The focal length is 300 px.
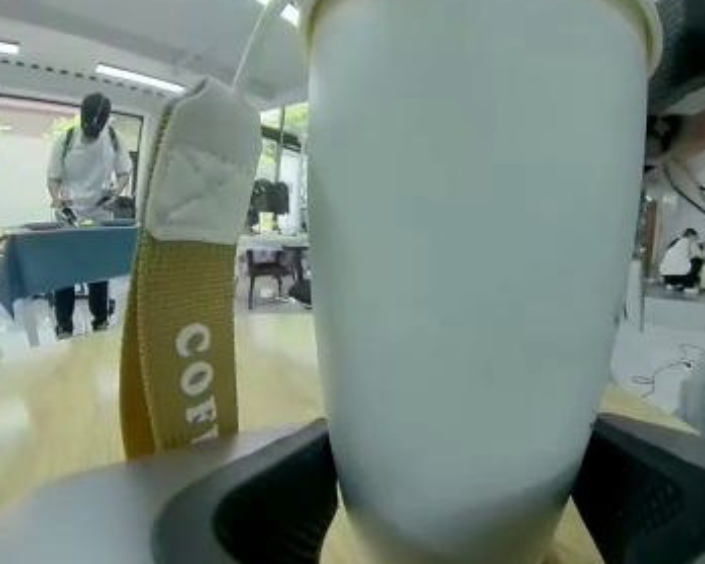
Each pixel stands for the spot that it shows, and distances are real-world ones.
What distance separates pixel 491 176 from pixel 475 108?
0.03 m

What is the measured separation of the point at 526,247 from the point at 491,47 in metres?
0.07

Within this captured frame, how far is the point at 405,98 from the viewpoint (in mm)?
100

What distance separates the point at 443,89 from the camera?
91 millimetres

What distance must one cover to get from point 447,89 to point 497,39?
0.084ft

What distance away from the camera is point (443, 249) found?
0.10 meters

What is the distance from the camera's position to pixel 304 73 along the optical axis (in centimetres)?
388.6

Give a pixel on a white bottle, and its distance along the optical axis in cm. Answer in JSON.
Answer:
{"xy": [471, 271], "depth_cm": 10.2}

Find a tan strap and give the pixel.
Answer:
(182,292)

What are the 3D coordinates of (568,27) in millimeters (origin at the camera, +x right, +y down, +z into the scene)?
(79, -107, 79)

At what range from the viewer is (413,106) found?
9.8 cm

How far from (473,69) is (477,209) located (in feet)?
0.16

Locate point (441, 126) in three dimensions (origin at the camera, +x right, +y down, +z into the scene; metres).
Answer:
(0.028, -0.054, 0.094)

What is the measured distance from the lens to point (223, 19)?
105.07 inches

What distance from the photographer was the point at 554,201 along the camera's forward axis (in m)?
0.09

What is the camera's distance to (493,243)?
0.10m
